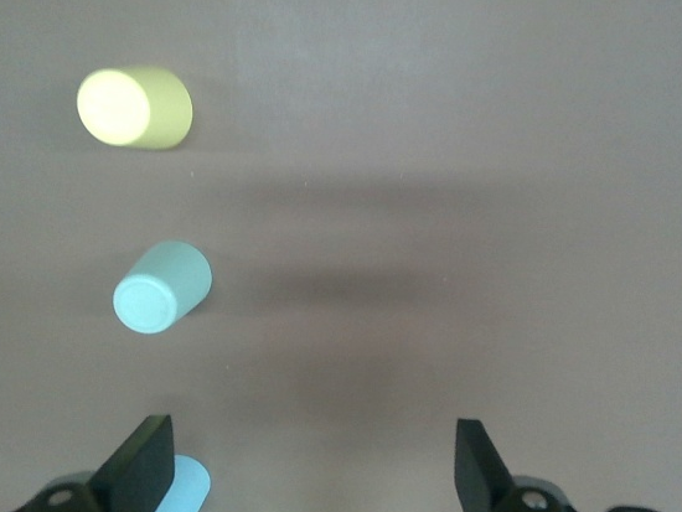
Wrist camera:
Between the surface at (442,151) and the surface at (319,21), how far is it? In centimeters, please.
approx 16.2 centimeters

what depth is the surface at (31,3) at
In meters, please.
Its depth is about 0.425 meters.

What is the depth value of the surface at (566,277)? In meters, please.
Approximately 0.491 meters.

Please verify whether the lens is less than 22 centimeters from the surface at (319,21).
no

